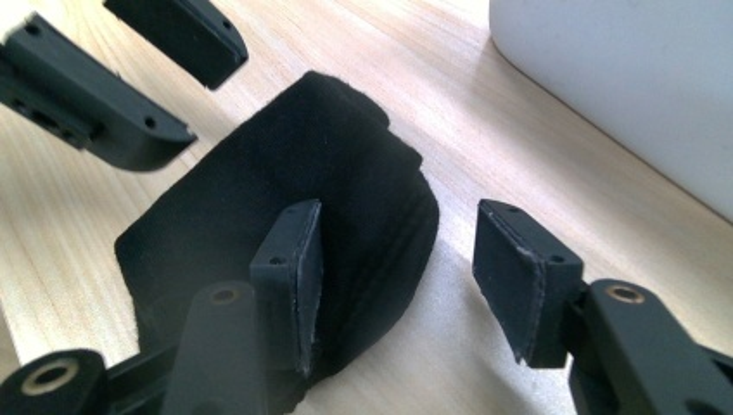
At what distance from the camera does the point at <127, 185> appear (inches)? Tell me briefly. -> From the viewpoint of this photo, the point at <127, 185> is 6.2 in away.
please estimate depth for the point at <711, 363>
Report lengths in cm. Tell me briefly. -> The point at <711, 363> sits 5.1 cm from the camera.
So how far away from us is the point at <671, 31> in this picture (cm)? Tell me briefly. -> The range from the camera to the point at <671, 31> is 9.4 cm.
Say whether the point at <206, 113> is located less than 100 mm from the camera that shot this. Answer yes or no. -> no
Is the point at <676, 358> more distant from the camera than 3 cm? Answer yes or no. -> yes
